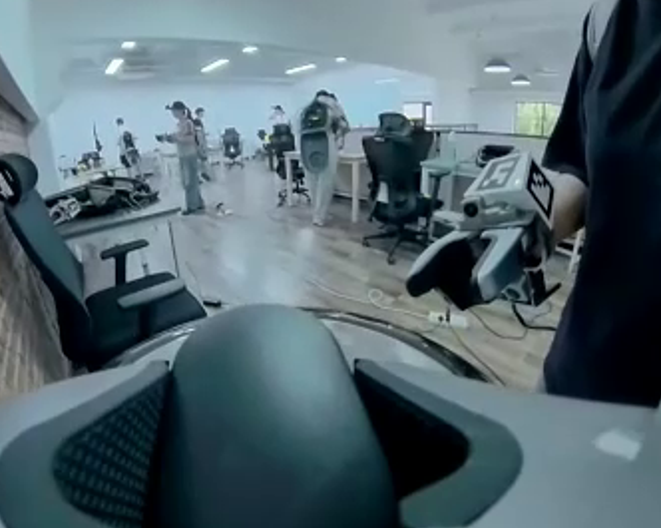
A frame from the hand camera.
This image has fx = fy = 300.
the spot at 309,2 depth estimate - 2913 millimetres
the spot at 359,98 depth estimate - 4544 millimetres
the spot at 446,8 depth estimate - 3810 millimetres
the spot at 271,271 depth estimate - 2356 millimetres
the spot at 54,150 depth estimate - 1683 millimetres
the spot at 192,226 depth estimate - 3201 millimetres
